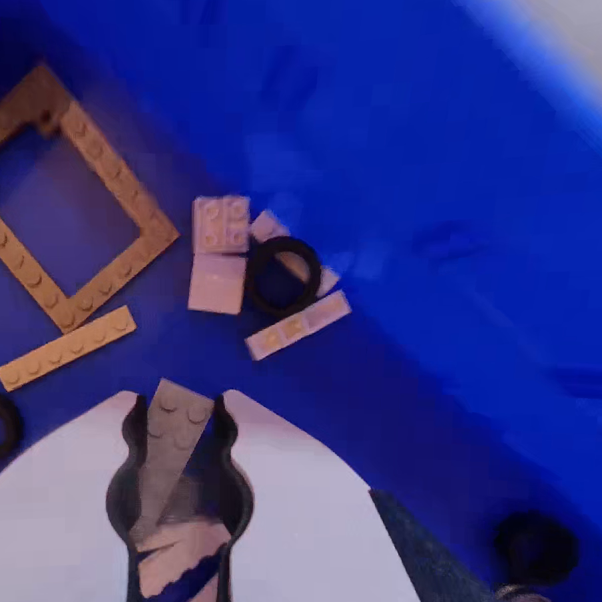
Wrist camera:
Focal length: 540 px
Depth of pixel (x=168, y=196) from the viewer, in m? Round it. 0.18 m from the camera.
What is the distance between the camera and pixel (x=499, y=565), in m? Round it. 0.19 m from the camera.
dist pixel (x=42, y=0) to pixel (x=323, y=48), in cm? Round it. I get 10 cm.
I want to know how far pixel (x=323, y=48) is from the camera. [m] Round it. I'd estimate 0.11 m.
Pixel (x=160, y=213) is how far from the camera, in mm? The depth is 173 mm.
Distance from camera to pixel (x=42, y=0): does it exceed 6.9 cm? Yes
